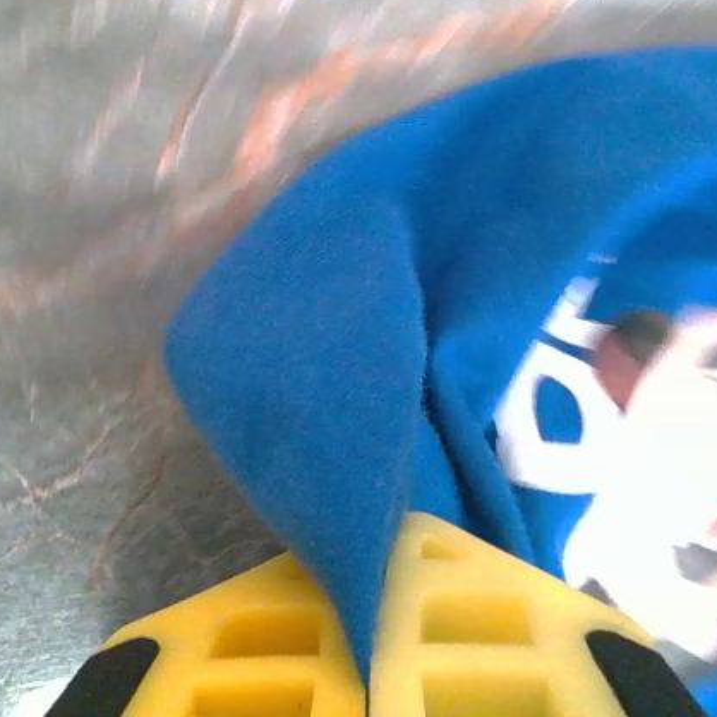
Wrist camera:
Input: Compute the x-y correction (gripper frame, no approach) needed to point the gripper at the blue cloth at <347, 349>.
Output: 0.4cm left, then 2.3cm up.
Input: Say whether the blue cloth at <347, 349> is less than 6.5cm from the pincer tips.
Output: Yes.
